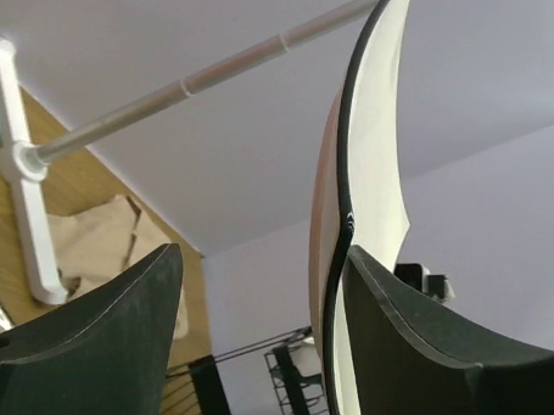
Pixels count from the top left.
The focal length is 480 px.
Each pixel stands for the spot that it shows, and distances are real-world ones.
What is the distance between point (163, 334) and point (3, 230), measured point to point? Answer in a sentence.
The Euclidean distance from point (163, 334) to point (3, 230) measures 51.1 centimeters.

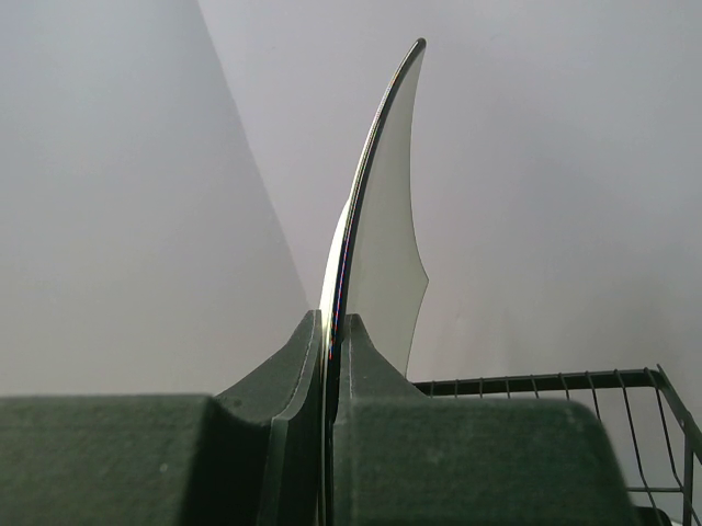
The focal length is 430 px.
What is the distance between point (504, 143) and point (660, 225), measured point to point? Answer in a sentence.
The Euclidean distance from point (504, 143) to point (660, 225) measures 17.1 centimeters.

